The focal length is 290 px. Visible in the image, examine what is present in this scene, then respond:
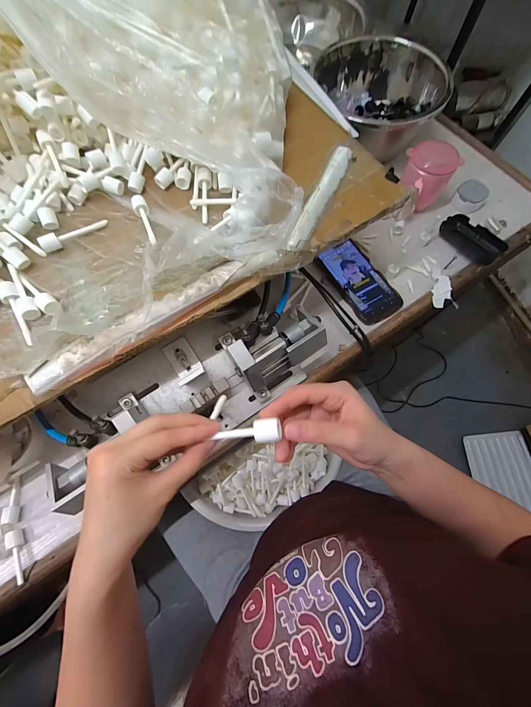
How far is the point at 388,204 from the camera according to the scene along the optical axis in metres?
0.369

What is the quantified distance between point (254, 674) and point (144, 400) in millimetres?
301

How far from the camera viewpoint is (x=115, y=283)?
1.124ft

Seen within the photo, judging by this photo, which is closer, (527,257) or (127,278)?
(127,278)

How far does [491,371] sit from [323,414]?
4.356ft

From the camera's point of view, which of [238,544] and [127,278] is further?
[238,544]

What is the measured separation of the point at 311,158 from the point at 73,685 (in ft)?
1.953

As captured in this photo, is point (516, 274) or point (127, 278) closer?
point (127, 278)

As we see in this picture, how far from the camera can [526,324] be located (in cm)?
123.8

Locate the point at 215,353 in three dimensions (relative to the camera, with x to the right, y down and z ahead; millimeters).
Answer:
(-73, 0, 420)

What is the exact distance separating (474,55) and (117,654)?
1704 millimetres

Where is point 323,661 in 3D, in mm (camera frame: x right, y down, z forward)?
(41, 216, 204)

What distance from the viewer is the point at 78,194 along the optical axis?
38.7cm

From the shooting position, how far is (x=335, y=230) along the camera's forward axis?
14.27 inches

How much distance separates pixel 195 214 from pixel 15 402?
302 mm

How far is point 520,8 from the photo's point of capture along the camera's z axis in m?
0.850

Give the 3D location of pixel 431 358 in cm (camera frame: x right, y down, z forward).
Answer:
(70.2, 2.3, 122.8)

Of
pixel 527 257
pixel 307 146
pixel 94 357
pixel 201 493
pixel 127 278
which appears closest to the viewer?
pixel 94 357

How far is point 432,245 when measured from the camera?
21.48 inches

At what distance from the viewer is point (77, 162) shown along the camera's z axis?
0.396 metres

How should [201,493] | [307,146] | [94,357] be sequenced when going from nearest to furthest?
[94,357] → [307,146] → [201,493]

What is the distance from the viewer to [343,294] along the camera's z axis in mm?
502

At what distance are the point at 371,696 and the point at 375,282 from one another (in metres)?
0.483
